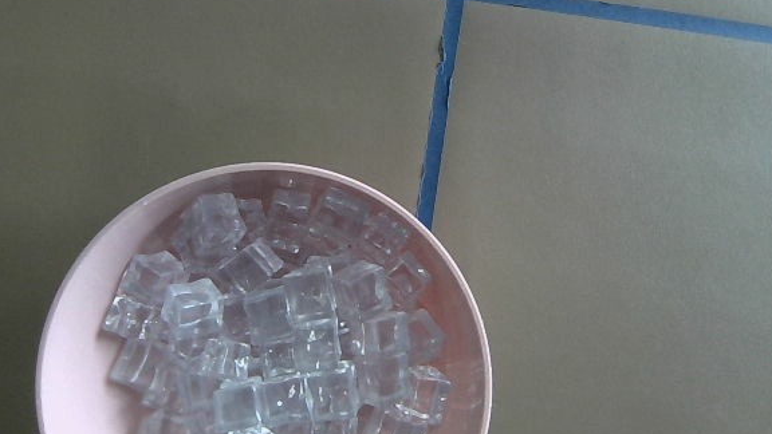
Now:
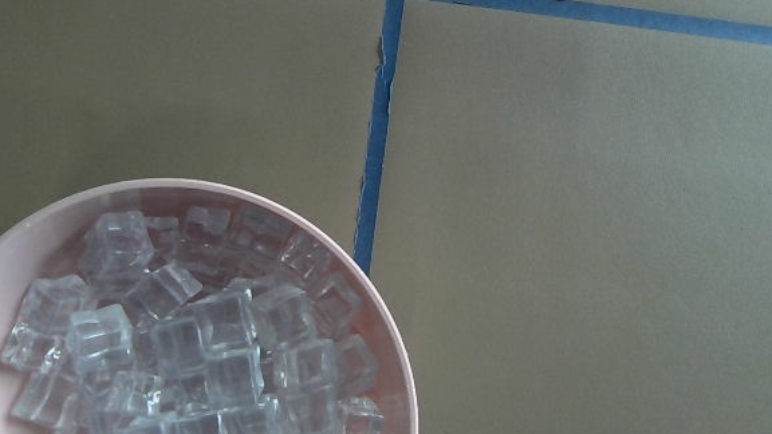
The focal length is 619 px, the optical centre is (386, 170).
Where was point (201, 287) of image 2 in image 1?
[283, 263]
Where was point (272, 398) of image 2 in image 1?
[350, 364]
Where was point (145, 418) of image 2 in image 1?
[234, 382]
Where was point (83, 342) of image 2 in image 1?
[182, 311]
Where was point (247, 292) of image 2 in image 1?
[329, 268]
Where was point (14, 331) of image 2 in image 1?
[114, 302]
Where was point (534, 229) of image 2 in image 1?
[580, 216]
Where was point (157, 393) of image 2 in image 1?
[245, 358]
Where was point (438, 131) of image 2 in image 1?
[493, 124]
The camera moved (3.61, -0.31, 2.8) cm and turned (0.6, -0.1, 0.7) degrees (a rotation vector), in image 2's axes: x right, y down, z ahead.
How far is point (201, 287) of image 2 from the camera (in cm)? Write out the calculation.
Same point in image 1: (283, 263)
Lens distortion: small
Without the rotation = (283, 263) rotated by (-0.6, 0.1, -0.7) degrees = (285, 271)
Parallax in x = 285 - 201 = 84 px
Pixels from centre = 285 - 386 = -101 px
Depth = (focal length * move right - pixels from centre * move ahead) / parallax = (619 * 3.61 - (-101) * 2.8) / 84 = (2234.59 - (-282.8)) / 84 = 2517.39 / 84 = 30.0 cm
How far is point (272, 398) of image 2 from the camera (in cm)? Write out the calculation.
Same point in image 1: (350, 364)
Lens distortion: small
Without the rotation = (350, 364) rotated by (-0.6, 0.1, -0.7) degrees = (353, 372)
Parallax in x = 353 - 272 = 81 px
Pixels from centre = 353 - 386 = -33 px
Depth = (focal length * move right - pixels from centre * move ahead) / parallax = (619 * 3.61 - (-33) * 2.8) / 81 = (2234.59 - (-92.4)) / 81 = 2326.99 / 81 = 28.7 cm
